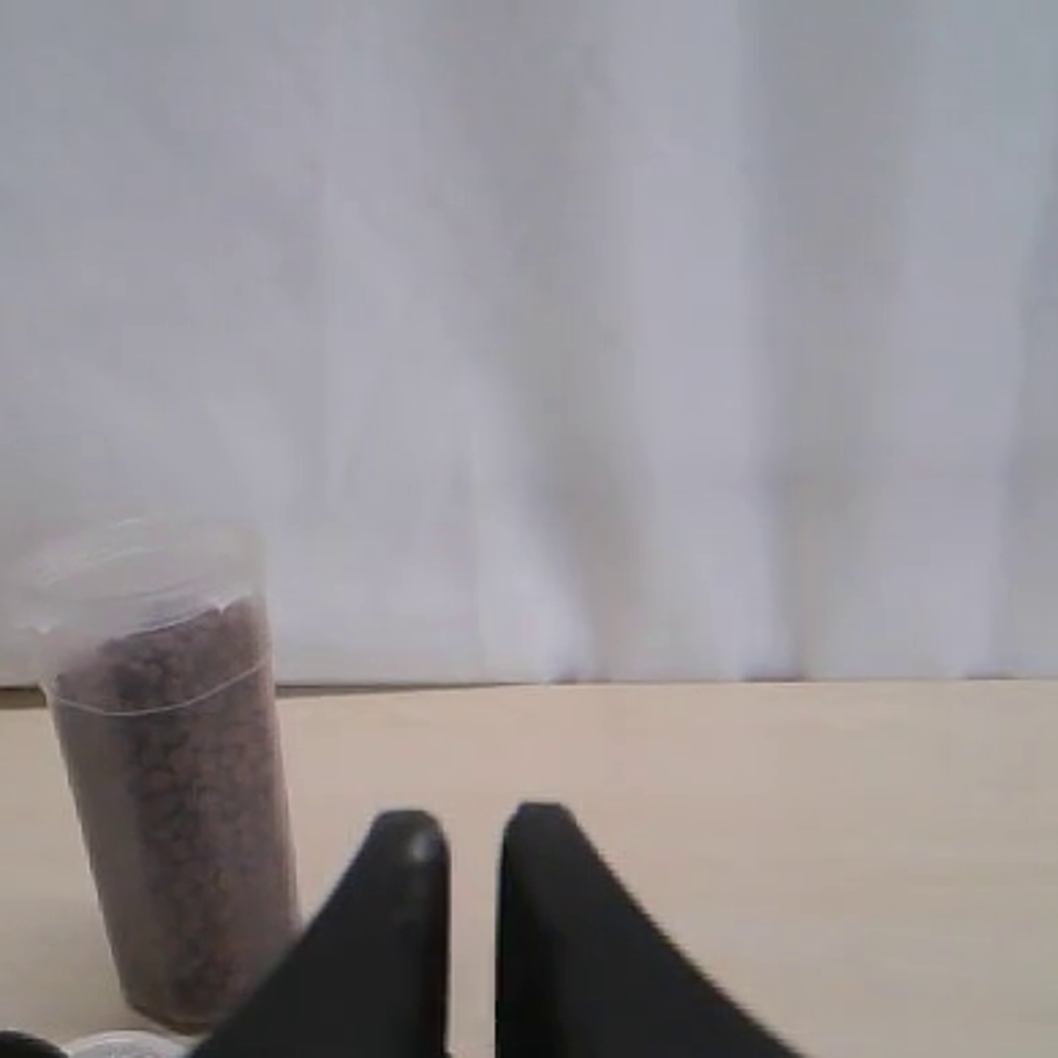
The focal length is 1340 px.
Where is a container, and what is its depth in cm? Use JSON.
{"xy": [142, 610], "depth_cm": 43.5}
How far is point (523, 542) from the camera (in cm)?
71.5
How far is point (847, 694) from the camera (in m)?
0.69
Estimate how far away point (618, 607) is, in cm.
72.0
